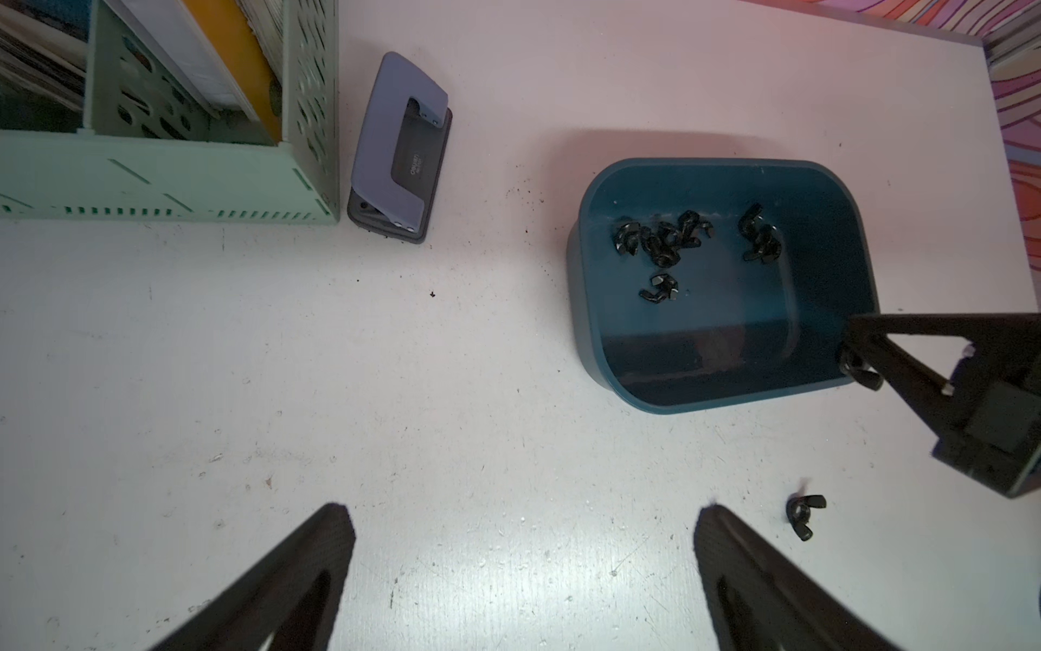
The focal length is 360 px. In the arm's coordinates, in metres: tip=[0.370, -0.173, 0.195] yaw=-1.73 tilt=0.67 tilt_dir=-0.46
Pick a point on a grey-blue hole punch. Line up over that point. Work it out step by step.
Grey-blue hole punch: at (400, 197)
Spot straight below the gripper: (464, 436)
Offset right in the picture ≈ -0.048 m
Offset up in the picture ≈ 0.150 m
Picture right, in the arm's axes = (cos(yaw), sin(yaw)) = (cos(-1.73), sin(-1.73)) = (-0.159, -0.987)
Picture up, in the arm's axes = (-sin(yaw), cos(yaw)) = (0.987, -0.159)
Move = offset right × picture right + offset up × picture up = -0.048 × (-0.159, -0.987) + 0.150 × (0.987, -0.159) = (0.156, 0.024) m
Target = tip + move = (0.370, -0.173) + (0.156, 0.024) = (0.526, -0.149) m
Distance to move = √(0.156² + 0.024²) = 0.158 m
Lined up before the move (within 0.02 m)? 0.158 ≥ 0.02, so no
